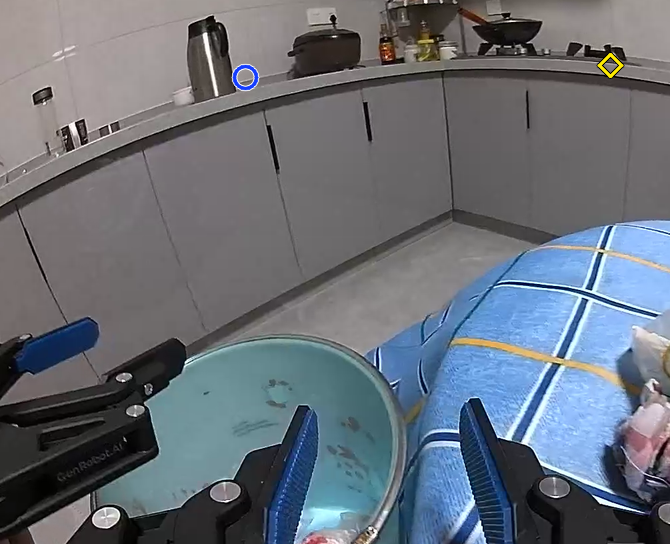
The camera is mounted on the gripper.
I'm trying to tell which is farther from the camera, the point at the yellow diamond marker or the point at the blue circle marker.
The point at the blue circle marker.
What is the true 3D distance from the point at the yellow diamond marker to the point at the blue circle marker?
1457 millimetres.
